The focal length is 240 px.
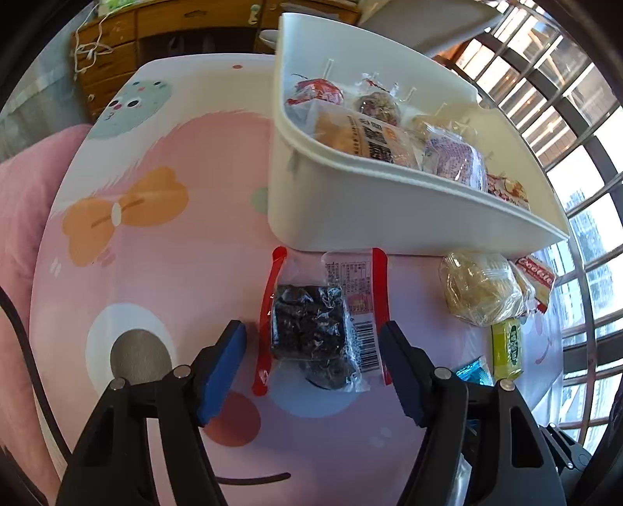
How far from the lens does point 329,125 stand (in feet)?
0.455

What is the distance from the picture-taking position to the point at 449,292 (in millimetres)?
160

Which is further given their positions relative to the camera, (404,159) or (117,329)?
(404,159)

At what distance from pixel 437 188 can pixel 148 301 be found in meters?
0.150

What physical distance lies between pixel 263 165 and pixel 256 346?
12.4 cm

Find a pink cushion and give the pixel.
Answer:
(23, 202)

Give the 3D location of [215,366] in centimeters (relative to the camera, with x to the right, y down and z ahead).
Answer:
(-3.5, 3.8, 7.8)

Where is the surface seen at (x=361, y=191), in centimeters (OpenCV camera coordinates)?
(1.8, -2.6, 8.2)

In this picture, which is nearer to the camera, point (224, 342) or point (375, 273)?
point (224, 342)

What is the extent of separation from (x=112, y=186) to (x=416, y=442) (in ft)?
0.932

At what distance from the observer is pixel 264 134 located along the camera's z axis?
174 mm

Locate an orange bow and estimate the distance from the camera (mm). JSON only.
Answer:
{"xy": [125, 212], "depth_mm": 123}

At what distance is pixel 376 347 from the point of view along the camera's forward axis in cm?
13.7

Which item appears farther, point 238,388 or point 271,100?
point 271,100

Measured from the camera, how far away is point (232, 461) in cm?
9.2

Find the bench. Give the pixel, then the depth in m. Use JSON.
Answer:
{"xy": [164, 249], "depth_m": 0.124}

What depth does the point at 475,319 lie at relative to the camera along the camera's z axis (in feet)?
0.473

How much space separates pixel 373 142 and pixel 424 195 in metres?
0.073

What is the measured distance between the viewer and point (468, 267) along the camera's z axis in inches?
5.84

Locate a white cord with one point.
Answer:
[88,49]

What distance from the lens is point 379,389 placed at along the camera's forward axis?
0.128 meters
